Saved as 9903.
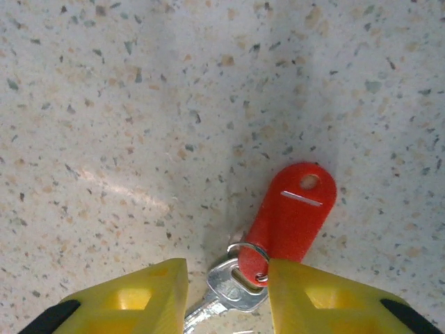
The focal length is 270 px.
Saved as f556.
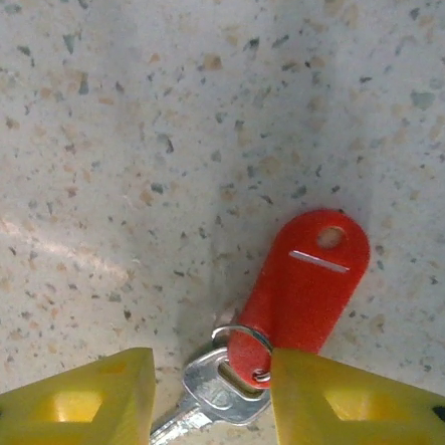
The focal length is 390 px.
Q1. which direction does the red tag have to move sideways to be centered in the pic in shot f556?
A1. left

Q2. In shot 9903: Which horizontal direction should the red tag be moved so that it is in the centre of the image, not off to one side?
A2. left

